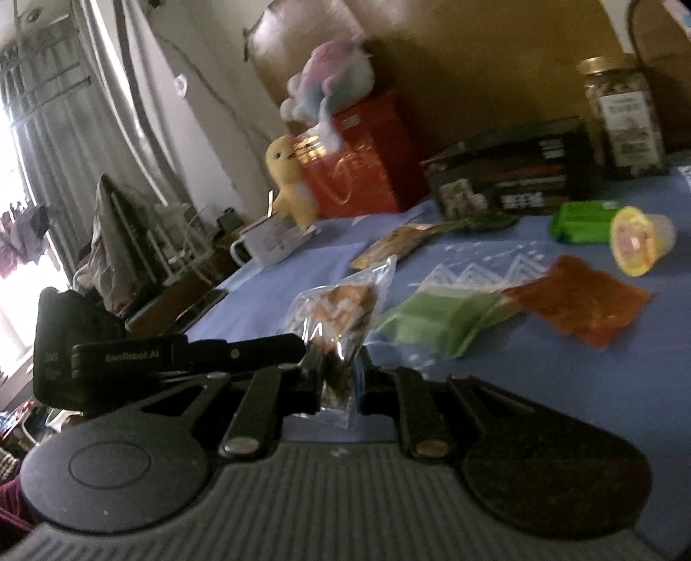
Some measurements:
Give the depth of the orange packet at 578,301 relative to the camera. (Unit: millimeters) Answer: I'd say 154 millimeters.
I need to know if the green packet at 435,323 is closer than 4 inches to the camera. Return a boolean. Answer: False
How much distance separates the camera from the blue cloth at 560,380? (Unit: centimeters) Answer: It's 13.0 centimeters away.
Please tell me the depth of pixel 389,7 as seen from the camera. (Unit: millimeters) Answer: I'd say 393 millimeters.
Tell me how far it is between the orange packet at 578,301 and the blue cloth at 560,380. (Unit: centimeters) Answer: Around 5.5 centimeters, point to point.
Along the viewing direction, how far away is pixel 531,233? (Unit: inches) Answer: It's roughly 10.2 inches from the lens.
